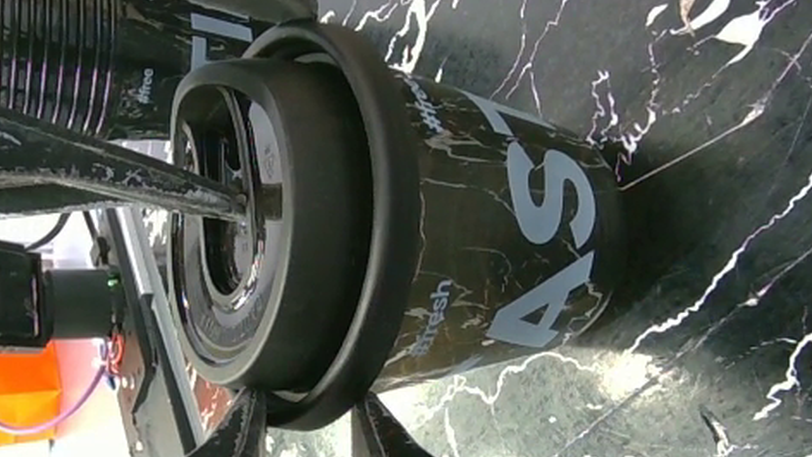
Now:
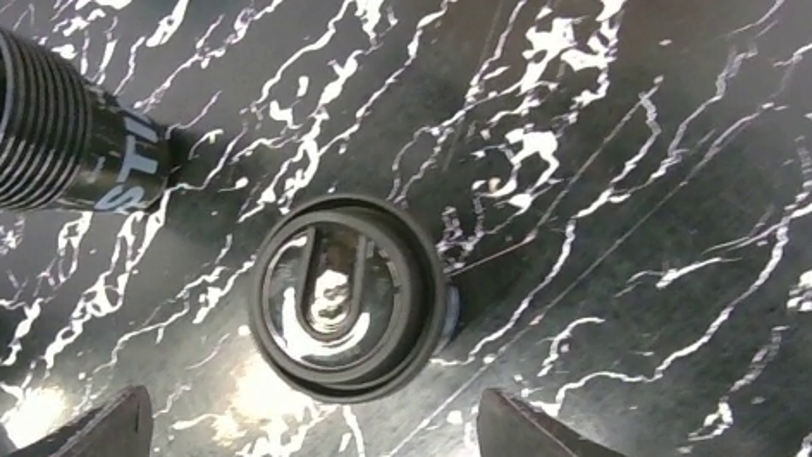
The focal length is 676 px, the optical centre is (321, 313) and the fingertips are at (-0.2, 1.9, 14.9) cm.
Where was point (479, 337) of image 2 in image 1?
[639, 326]
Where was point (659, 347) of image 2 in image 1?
out of view
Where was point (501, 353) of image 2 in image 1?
[678, 360]
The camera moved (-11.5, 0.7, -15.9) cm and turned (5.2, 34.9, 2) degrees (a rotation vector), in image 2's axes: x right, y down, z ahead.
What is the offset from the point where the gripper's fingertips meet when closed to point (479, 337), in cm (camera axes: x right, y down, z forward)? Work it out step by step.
Match in image 1: (639, 326)
Lens distortion: small
Without the rotation = (639, 326) rotated by (-5.2, -34.9, -2) degrees = (207, 383)
Disparity in x = 207 - 479 = -272 px
Pixels from centre = 207 - 321 = -114 px
Depth = (focal length * move right - pixels from centre * move ahead) / disparity = (676 * (-11.5) - (-114) * (-15.9)) / (-272) = (-7774 - 1812.6) / (-272) = -9586.6 / (-272) = 35.2 cm
Right of the camera = (x - centre x) * depth / focal length = (479 - 321) * 35.2 / 676 = 8.2 cm
Down from the camera = (y - centre y) * depth / focal length = (337 - 313) * 35.2 / 676 = 1.2 cm
From the fingertips = (right, down, depth) - fingertips = (8.2, 1.2, 35.2) - (-0.2, 1.9, 14.9) = (8.4, -0.7, 20.3) cm
Between the fingers? no
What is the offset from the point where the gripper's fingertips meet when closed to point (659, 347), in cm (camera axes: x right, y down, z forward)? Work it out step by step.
Match in image 1: out of view, so can't triangulate
Depth ~ 31.8 cm
Right of the camera = (x - centre x) * depth / focal length = (659 - 321) * 31.8 / 676 = 15.9 cm
Down from the camera = (y - centre y) * depth / focal length = (347 - 313) * 31.8 / 676 = 1.6 cm
From the fingertips = (right, down, depth) - fingertips = (15.9, 1.6, 31.8) - (-0.2, 1.9, 14.9) = (16.1, -0.3, 16.9) cm
Between the fingers? no
